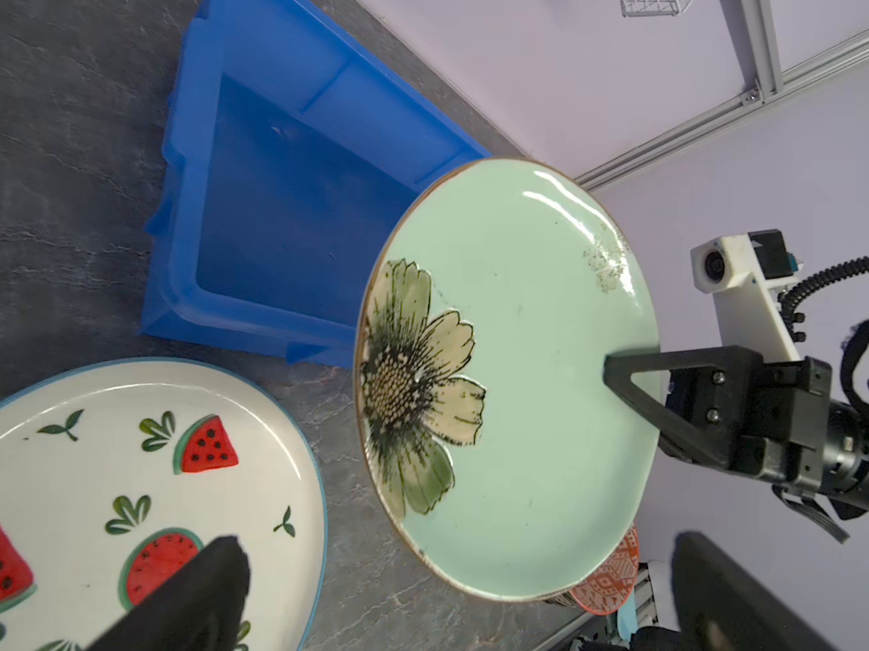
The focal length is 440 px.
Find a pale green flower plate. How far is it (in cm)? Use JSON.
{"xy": [508, 453], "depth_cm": 22.2}
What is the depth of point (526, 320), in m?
0.234
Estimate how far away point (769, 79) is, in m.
0.742
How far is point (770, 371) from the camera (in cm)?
24.6
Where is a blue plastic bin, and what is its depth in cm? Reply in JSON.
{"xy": [306, 144], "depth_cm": 41.0}
